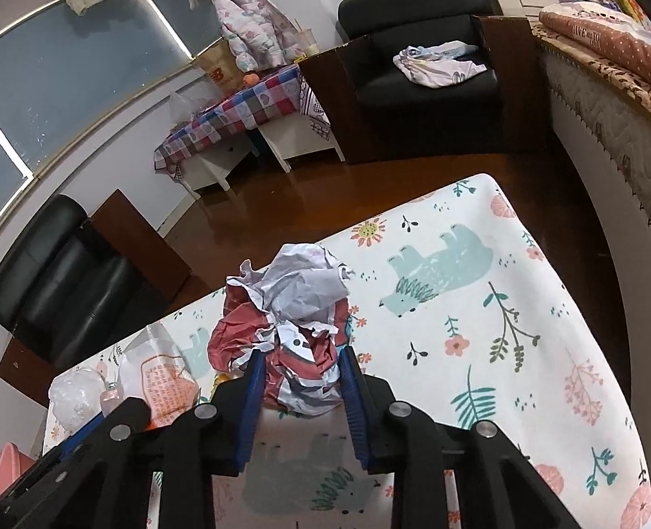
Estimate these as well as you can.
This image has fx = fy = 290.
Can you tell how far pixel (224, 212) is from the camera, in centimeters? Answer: It's roughly 161.0 centimeters from the lens.
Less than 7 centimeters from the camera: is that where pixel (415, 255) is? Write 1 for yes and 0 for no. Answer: 0
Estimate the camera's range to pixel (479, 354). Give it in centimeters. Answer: I'd estimate 10.8 centimeters.
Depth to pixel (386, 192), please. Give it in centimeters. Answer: I'd say 107.4 centimeters.
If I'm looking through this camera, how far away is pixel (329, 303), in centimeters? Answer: It's roughly 11.9 centimeters from the lens.
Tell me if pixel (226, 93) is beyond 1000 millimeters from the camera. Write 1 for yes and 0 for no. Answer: 1
